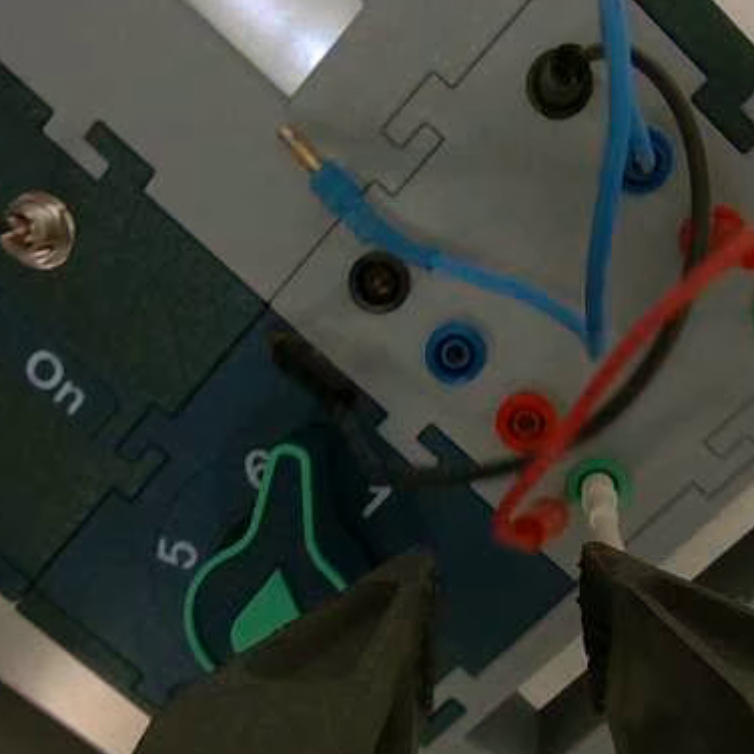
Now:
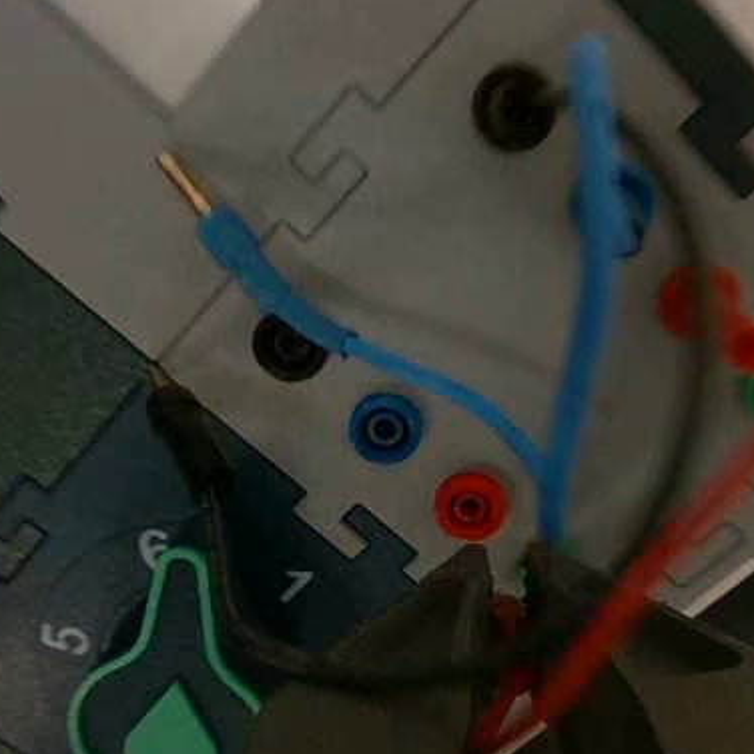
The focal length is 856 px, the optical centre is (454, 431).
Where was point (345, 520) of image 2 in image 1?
[420, 438]
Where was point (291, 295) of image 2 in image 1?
[387, 229]
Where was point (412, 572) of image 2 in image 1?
[476, 486]
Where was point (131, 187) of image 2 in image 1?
[256, 157]
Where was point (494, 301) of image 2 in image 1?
[545, 244]
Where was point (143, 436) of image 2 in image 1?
[258, 361]
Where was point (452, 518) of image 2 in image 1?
[511, 433]
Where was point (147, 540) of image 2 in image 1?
[252, 460]
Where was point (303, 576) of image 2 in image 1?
[382, 492]
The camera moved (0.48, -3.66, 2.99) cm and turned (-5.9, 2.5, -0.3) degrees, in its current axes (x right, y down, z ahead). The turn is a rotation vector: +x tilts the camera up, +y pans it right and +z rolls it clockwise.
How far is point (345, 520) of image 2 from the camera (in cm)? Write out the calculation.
In image 1: (420, 438)
Lens distortion: small
With the camera's turn undone = (420, 438) rotated by (5.9, -2.5, 0.3) degrees = (382, 349)
Parallax in y = 349 − 520 = -171 px
Pixels from centre = 349 − 431 = -82 px
Depth = (focal length × move down − pixels from centre × move ahead) / parallax = (856 × (-3.66) − (-82) × 2.99) / (-171) = (-3132.96 − (-245.18)) / (-171) = -2887.78 / (-171) = 16.9 cm
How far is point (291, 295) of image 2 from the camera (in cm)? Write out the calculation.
In image 1: (387, 229)
Lens distortion: small
With the camera's turn undone = (387, 229) rotated by (5.9, -2.5, 0.3) degrees = (348, 132)
Parallax in y = 132 − 295 = -163 px
Pixels from centre = 132 − 431 = -299 px
Depth = (focal length × move down − pixels from centre × move ahead) / parallax = (856 × (-3.66) − (-299) × 2.99) / (-163) = (-3132.96 − (-894.01)) / (-163) = -2238.95 / (-163) = 13.7 cm
